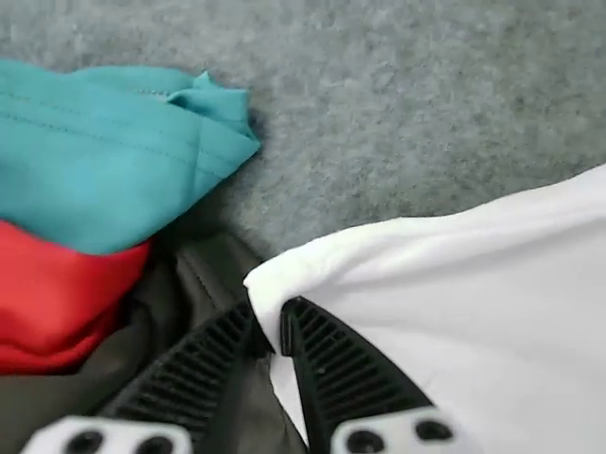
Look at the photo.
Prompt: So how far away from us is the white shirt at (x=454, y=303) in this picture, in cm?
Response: 15.1 cm

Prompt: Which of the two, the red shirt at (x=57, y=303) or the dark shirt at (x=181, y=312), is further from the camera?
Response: The dark shirt

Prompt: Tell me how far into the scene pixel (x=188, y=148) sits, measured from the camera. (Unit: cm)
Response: 14.9 cm

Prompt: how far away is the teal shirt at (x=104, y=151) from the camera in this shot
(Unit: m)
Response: 0.144 m

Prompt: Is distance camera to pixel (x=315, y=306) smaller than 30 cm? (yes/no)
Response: Yes

